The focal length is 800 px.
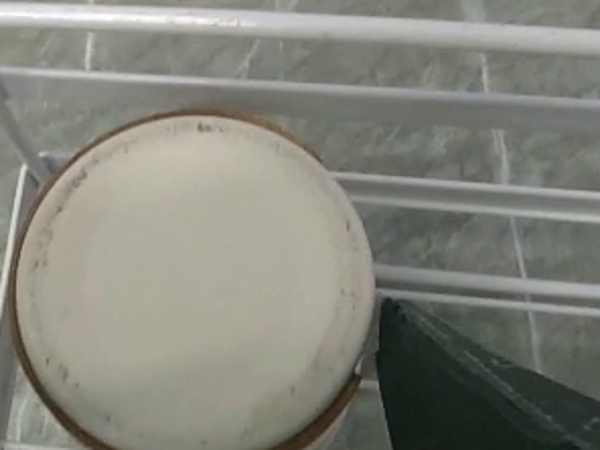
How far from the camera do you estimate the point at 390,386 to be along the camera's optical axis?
0.466 feet

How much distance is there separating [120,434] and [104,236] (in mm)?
35

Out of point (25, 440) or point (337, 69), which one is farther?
point (337, 69)

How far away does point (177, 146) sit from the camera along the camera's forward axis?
0.480 feet

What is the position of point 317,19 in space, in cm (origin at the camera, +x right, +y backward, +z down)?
(0.3, -14.3, -3.7)

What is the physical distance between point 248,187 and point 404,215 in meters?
0.145

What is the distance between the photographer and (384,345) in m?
0.144

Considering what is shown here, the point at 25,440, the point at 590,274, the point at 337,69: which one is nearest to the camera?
the point at 25,440

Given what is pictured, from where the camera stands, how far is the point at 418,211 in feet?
0.931

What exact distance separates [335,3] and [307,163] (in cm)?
17.9

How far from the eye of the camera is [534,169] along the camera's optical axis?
0.292 meters

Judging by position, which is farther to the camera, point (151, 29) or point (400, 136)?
point (400, 136)

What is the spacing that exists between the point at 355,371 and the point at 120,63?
19.6 centimetres

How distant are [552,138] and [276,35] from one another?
7.00 inches

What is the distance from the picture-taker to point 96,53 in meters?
0.299

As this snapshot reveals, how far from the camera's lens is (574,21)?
1.022 ft

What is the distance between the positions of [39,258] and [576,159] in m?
0.213

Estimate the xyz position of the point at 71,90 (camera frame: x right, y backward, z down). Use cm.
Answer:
(-5.3, -17.7, -3.1)

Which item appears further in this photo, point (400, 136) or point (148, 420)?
point (400, 136)

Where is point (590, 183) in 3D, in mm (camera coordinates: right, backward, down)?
(99, -291, -14)

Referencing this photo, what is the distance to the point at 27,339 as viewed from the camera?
5.31 inches

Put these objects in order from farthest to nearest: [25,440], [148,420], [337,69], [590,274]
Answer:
1. [337,69]
2. [590,274]
3. [25,440]
4. [148,420]

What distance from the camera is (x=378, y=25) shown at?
0.467ft
